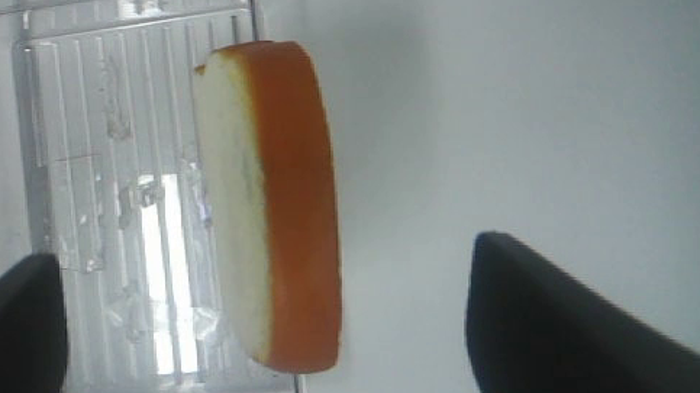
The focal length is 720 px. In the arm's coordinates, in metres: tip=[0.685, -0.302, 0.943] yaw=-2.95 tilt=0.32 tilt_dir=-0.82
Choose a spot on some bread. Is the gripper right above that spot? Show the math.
Bread: pixel (267, 155)
Where the gripper would land: (292, 204)
Offset right in the image: about -0.007 m
Offset up in the image: about 0.013 m
Image right, in the arm's axes = (cos(yaw), sin(yaw)) = (cos(-2.95), sin(-2.95)) = (-0.982, -0.190)
Image up, in the arm's axes = (-sin(yaw), cos(yaw)) = (0.190, -0.982)
Move = offset right * image right + offset up * image up = -0.007 * (-0.982, -0.190) + 0.013 * (0.190, -0.982) = (0.009, -0.011) m
Goal = tip + move = (0.685, -0.302) + (0.009, -0.011) = (0.694, -0.313) m
Distance to move = sqrt(0.009^2 + (-0.011)^2) = 0.014 m
Lined up (within 0.02 m)? 0.014 < 0.02, so yes
